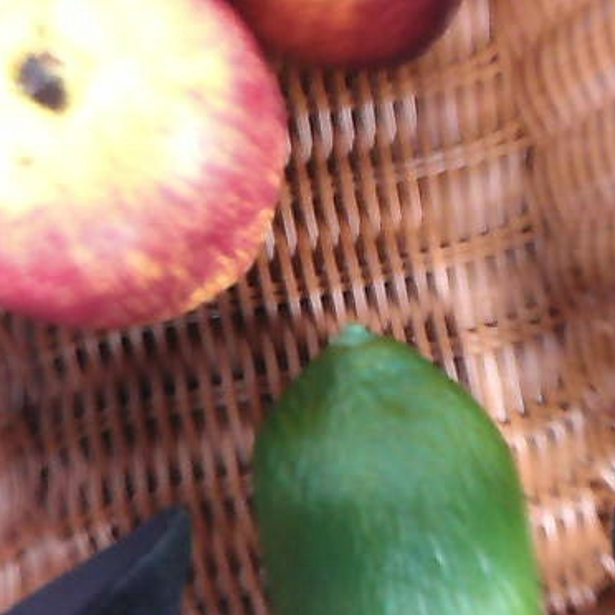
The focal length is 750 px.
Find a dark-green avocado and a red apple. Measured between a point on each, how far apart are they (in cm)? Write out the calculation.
Dark-green avocado: pixel (400, 566), depth ≈ 13.3 cm
Red apple: pixel (78, 143), depth ≈ 11.9 cm
Offset across the image ≈ 8.8 cm
Depth offset = 13.3 − 11.9 = 1.4 cm
Straight-line distance = √(offset across the image² + depth offset²) = √(8.8² + 1.4²) = 8.9 cm
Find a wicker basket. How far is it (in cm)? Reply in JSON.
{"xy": [559, 202], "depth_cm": 18.7}
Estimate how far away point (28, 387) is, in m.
0.179
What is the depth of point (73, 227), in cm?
12.1
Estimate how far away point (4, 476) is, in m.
0.169
